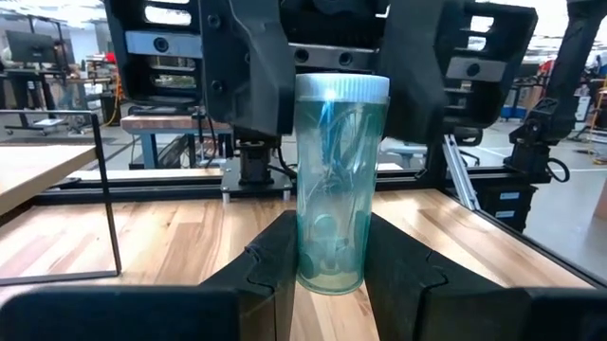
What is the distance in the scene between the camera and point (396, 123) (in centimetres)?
11.1

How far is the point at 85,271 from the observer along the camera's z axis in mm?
345

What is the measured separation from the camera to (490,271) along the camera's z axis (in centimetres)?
36.5

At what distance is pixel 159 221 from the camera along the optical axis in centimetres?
46.5

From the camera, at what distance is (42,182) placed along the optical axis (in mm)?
218

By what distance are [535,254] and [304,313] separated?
326 mm

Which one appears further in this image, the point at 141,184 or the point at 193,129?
the point at 193,129

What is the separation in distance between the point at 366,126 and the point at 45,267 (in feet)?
1.41

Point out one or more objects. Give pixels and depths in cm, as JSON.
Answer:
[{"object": "green bottle", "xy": [331, 180], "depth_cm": 8.6}]

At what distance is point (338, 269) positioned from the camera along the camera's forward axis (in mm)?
90

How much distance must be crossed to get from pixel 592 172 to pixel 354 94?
510.5 centimetres

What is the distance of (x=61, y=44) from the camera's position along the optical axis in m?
4.21

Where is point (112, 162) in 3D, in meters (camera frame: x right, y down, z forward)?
(-2.073, -0.113, 3.277)

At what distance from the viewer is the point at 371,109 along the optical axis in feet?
0.27

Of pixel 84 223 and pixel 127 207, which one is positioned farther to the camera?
pixel 127 207

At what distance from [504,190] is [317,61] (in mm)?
667

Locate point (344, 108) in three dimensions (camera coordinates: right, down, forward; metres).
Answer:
(0.010, -0.017, 0.081)

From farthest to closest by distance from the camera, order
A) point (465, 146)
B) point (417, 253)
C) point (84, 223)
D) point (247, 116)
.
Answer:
point (465, 146)
point (84, 223)
point (247, 116)
point (417, 253)
